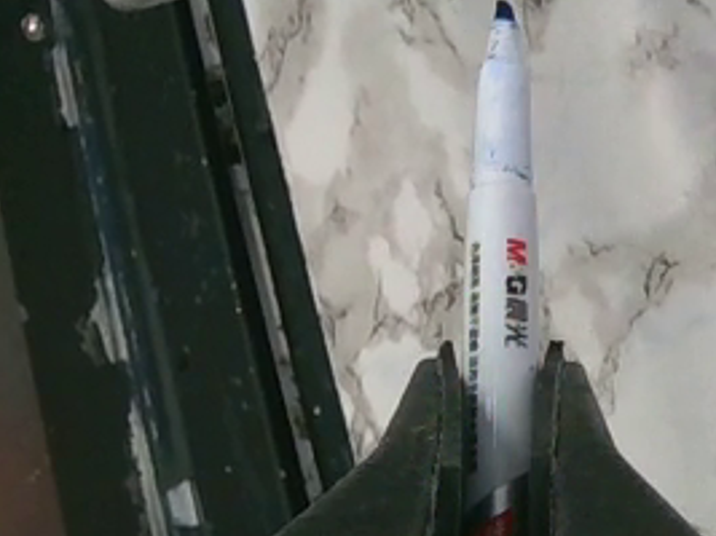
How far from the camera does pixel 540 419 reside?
11.5 centimetres

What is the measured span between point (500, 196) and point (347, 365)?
217 mm

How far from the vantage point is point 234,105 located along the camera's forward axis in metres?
0.40

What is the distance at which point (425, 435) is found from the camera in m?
0.11

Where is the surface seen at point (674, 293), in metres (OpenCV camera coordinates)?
(0.084, 0.007, 0.272)

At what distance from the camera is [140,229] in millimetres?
424

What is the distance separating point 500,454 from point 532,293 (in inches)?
1.37

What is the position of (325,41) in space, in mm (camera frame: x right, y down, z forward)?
(-10, -75, 357)

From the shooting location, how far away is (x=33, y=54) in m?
0.47

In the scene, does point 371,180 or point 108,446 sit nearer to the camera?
point 371,180

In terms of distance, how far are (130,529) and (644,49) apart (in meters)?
0.27

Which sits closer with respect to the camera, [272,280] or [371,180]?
[371,180]

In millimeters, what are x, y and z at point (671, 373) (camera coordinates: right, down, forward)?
(83, 28, 273)

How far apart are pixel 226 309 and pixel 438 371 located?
262 millimetres

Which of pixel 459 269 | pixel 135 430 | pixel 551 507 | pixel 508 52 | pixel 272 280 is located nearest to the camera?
pixel 551 507

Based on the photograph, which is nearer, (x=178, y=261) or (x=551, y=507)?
(x=551, y=507)

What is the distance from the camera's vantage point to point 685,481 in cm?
27.1

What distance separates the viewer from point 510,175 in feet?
0.47

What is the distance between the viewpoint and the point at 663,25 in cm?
27.3

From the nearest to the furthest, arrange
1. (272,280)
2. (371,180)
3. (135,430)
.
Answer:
(371,180) → (272,280) → (135,430)

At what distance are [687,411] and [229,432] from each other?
0.592 feet

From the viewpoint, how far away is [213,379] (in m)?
0.40

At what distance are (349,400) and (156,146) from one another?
0.13m
